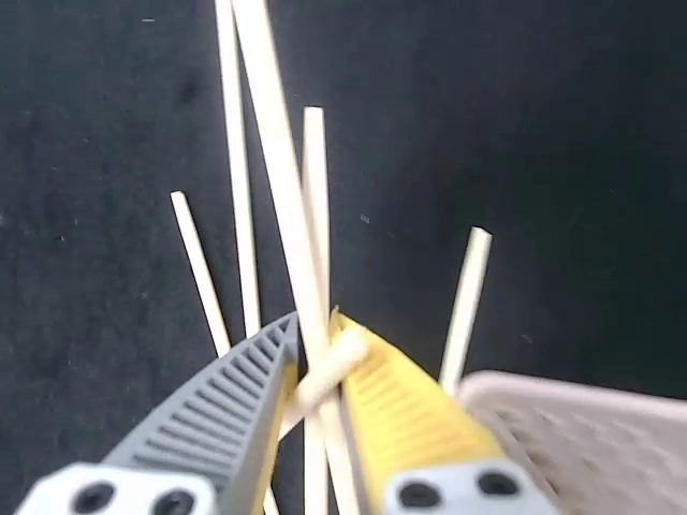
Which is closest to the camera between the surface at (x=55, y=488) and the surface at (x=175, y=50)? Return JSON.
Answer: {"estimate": "surface at (x=55, y=488)"}
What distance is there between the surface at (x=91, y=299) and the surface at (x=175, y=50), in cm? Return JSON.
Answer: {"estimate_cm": 10.9}
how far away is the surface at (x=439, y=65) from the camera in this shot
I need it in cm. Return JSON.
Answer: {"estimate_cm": 19.2}
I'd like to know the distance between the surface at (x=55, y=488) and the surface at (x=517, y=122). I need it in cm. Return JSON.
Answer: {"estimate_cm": 18.9}
